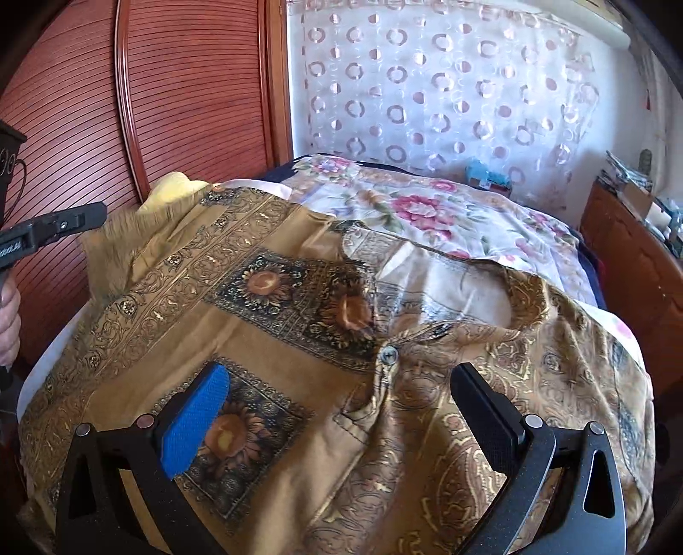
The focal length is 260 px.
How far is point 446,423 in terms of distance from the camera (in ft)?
0.48

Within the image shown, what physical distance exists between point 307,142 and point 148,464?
232.0cm

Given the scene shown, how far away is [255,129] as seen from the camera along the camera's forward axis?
1000mm

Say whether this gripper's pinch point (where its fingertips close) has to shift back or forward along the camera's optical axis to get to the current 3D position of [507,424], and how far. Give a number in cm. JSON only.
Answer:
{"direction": "back", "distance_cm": 6.9}

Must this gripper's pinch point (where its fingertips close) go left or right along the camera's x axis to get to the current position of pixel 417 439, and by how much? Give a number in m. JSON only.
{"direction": "right", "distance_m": 0.047}

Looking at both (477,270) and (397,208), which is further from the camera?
(397,208)

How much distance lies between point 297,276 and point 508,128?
6.045ft

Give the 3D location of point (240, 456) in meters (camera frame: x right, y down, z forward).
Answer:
(-0.066, 0.108, 0.136)

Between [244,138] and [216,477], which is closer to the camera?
[216,477]

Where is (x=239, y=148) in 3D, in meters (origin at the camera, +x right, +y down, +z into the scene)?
(-0.446, -0.614, 0.966)

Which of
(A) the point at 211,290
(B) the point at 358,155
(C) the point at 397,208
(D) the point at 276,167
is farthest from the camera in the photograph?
(B) the point at 358,155

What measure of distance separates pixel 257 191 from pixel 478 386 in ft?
1.17

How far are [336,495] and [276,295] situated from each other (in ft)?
0.60

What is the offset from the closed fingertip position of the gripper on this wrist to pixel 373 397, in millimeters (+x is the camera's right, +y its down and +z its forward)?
(20, 35, 36)

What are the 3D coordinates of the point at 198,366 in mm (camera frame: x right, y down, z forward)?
(-120, 64, 189)

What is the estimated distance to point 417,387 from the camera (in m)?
0.17

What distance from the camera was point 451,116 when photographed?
138.1cm

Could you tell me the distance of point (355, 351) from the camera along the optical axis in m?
0.19

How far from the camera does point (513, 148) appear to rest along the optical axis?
1.31m

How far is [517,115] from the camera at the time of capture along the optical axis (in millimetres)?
1142

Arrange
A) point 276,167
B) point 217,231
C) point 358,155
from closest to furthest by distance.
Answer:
1. point 217,231
2. point 276,167
3. point 358,155

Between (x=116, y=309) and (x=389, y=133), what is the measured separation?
194.2cm

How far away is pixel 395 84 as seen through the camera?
137.8 centimetres

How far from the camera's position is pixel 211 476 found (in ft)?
0.41

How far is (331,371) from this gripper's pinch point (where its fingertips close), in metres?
0.06

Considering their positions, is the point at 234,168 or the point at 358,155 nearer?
the point at 234,168

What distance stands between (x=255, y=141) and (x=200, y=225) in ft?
3.22
